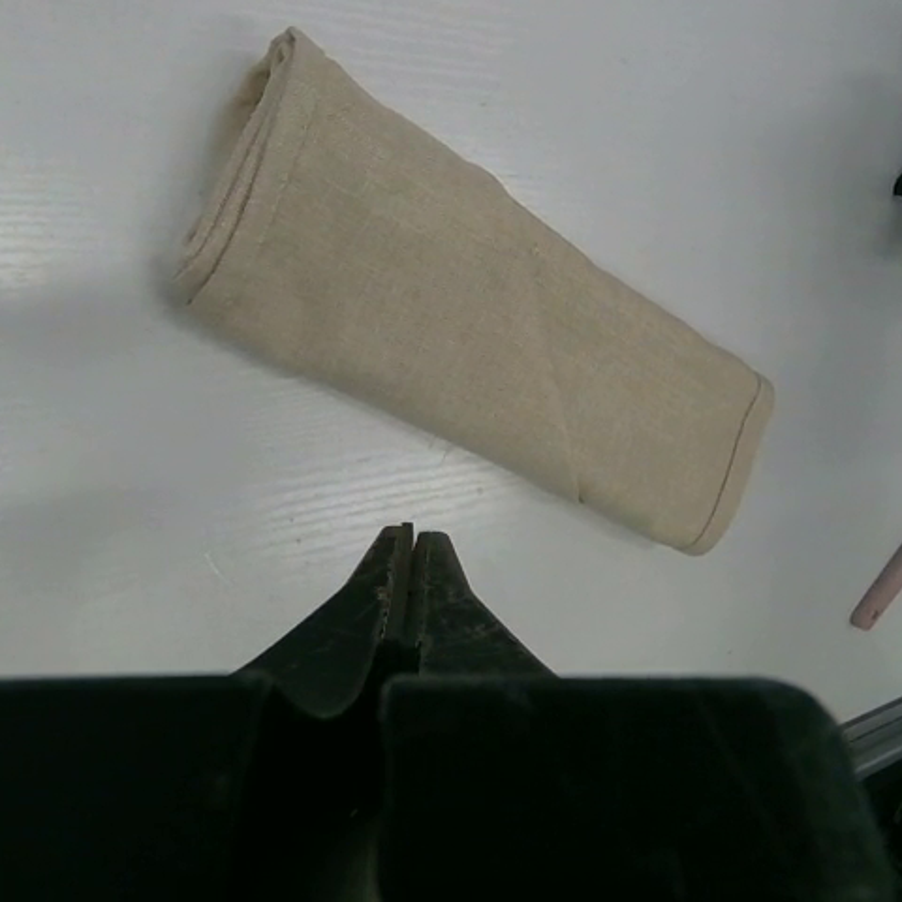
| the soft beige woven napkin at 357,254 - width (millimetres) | 89 |
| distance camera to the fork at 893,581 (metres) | 0.432 |
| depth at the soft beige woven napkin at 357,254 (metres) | 0.248 |
